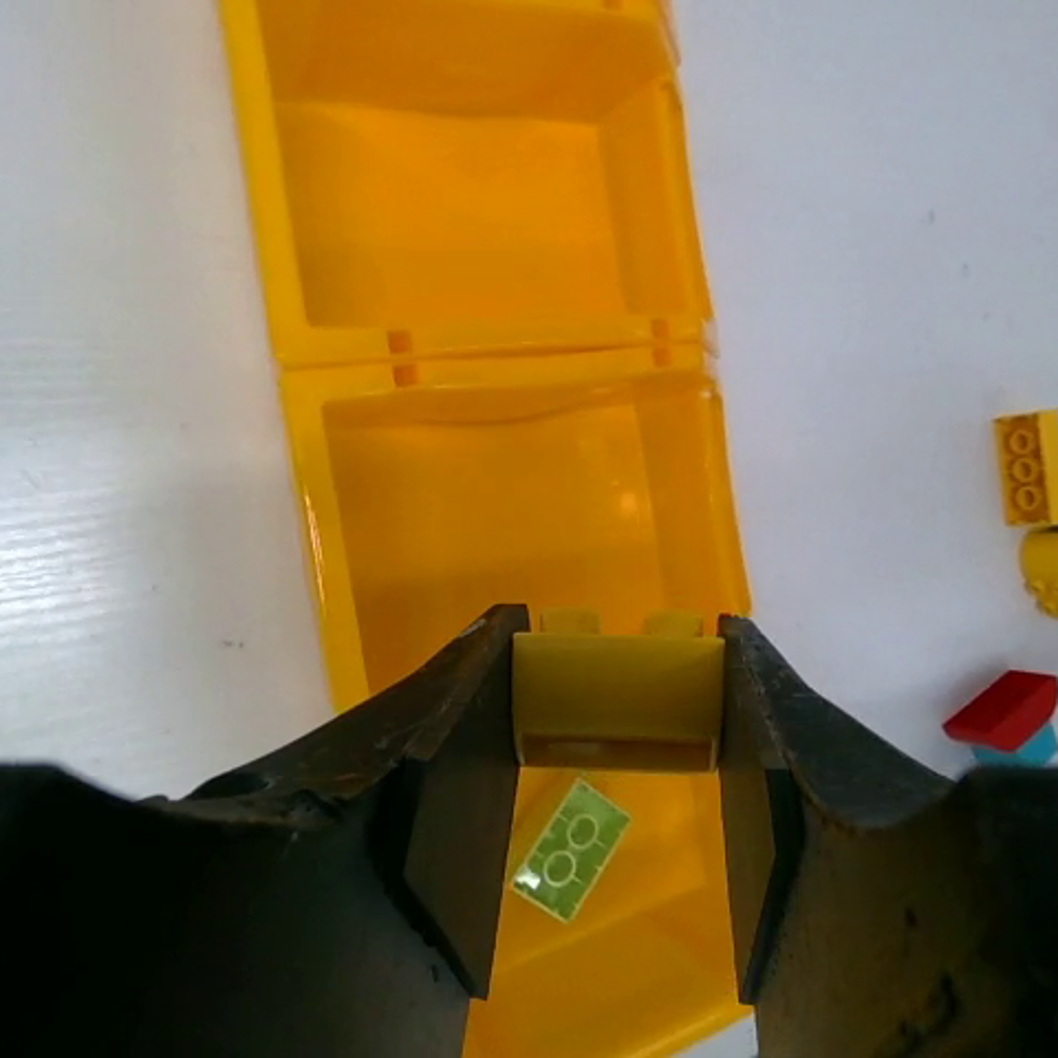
(1) In a depth image where larger numbers mean farther from the camera, which would have the larger value, the green brick @ (569, 847) or the yellow brick @ (616, 695)? Format: JSON
Solution: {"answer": "the green brick"}
(2) Which wording, farther from or closer to, turns 'the green brick @ (569, 847) is ___ the lens than the yellow brick @ (616, 695)' into a correct statement? Format: JSON
Solution: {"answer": "farther from"}
